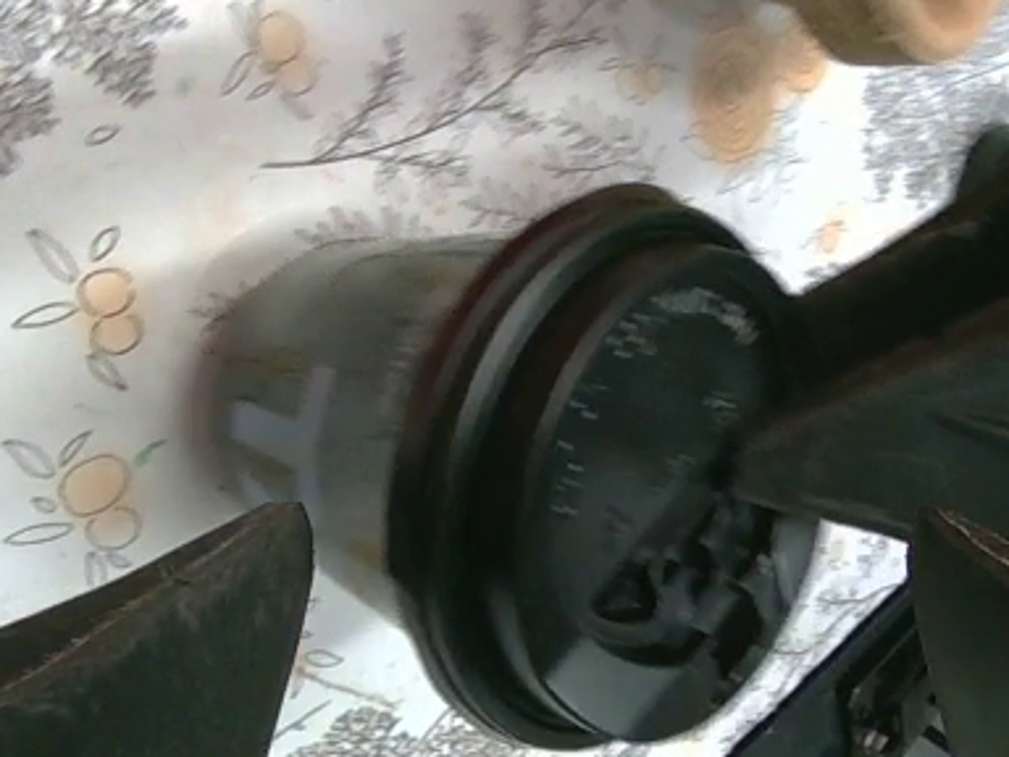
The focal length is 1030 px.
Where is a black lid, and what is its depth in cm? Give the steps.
Position in the image: (597, 595)
Edge pixels: (573, 204), (617, 736)
Size in pixels = √((617 − 573)² + (736 − 204)²) = 534 px
True size ≈ 8.1 cm
Depth = focal length × true size ÷ size in pixels = 1030 × 8.1 ÷ 534 = 15.6 cm
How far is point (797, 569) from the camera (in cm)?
18.8
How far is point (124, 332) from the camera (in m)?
0.19
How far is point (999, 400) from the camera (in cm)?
16.4
